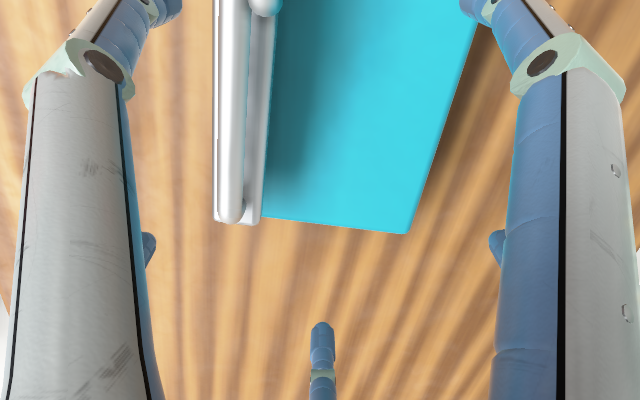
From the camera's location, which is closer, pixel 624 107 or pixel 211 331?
pixel 624 107

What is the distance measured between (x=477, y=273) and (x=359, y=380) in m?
0.25

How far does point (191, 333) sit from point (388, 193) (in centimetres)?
35.9

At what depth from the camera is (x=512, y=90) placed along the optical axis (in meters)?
0.07

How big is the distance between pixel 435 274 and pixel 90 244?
1.436ft

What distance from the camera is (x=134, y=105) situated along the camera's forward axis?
335 millimetres

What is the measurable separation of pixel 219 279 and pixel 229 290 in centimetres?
2.1

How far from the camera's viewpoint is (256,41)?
19.8 cm

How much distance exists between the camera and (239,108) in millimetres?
191

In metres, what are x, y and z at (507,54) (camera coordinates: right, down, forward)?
(0.044, -0.034, 0.083)

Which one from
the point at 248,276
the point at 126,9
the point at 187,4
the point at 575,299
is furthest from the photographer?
the point at 248,276

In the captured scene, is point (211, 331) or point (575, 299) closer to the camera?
point (575, 299)

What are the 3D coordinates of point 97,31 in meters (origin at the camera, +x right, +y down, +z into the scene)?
(-0.047, -0.035, 0.074)

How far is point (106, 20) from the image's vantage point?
0.258 ft

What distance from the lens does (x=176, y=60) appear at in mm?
315

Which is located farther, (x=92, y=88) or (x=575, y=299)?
(x=92, y=88)

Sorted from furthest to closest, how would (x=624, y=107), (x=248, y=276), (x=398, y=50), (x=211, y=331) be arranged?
(x=211, y=331) > (x=248, y=276) > (x=624, y=107) > (x=398, y=50)

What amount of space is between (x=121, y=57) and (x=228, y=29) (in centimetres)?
10.9

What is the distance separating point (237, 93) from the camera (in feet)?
0.61

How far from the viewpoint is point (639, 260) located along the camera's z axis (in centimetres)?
146.7

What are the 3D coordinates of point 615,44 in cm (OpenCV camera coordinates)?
(26.1, -13.8, 31.0)

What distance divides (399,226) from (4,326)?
212.6 cm

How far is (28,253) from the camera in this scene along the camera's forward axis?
0.04 m
